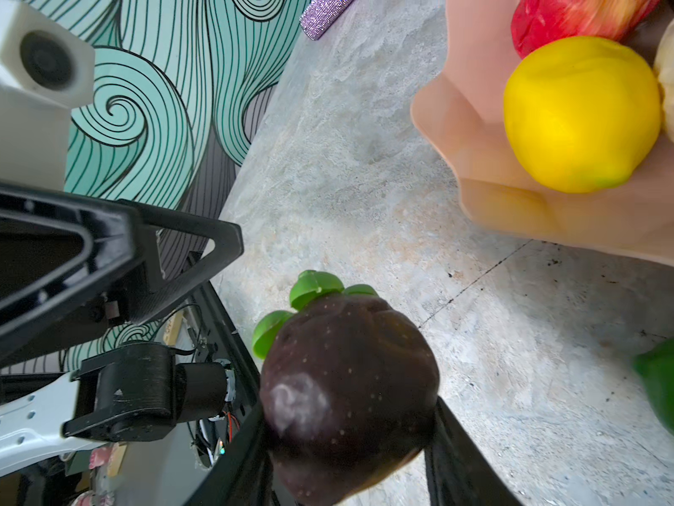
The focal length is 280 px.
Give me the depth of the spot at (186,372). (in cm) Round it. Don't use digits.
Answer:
thirty-four centimetres
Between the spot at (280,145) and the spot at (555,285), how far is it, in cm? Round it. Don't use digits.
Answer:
forty centimetres
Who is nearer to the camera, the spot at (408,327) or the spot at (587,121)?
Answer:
the spot at (408,327)
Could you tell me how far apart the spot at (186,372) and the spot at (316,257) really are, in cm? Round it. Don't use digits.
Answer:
twenty centimetres
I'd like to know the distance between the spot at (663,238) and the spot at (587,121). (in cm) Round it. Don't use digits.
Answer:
six centimetres
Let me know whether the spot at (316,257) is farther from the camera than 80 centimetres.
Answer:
no
